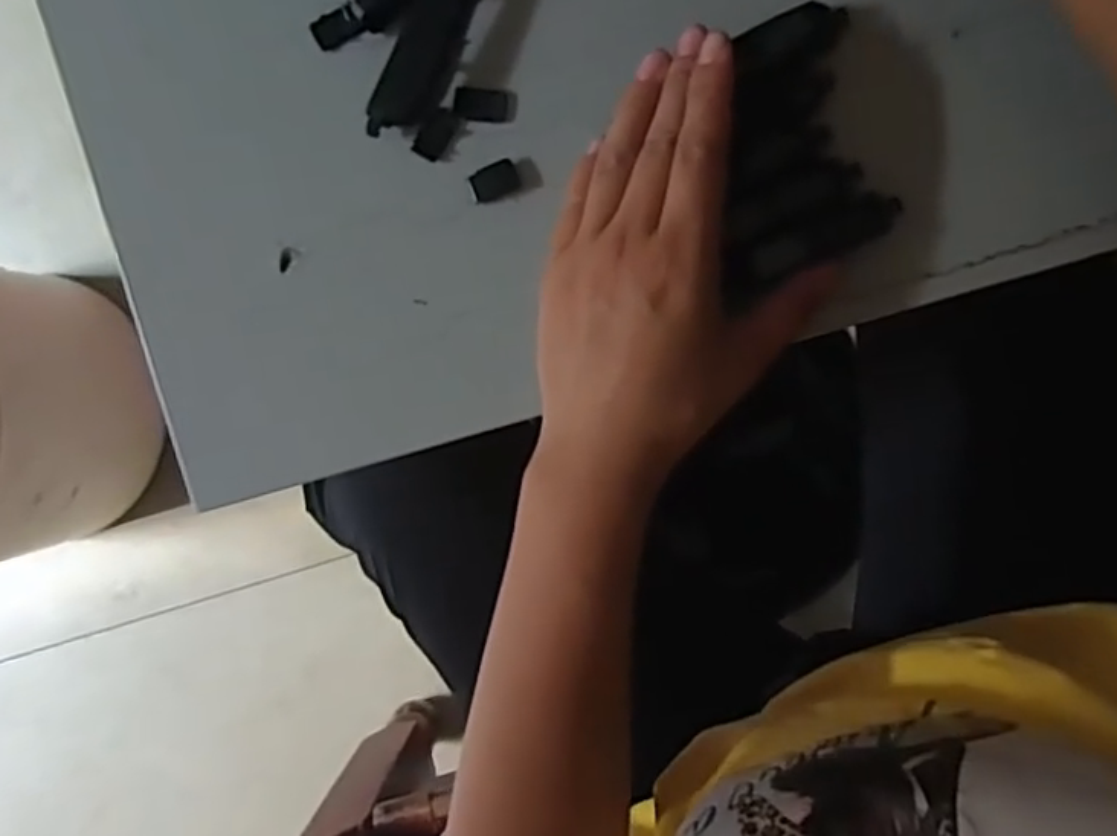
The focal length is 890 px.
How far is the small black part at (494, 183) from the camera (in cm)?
36.0
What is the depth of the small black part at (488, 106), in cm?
35.9
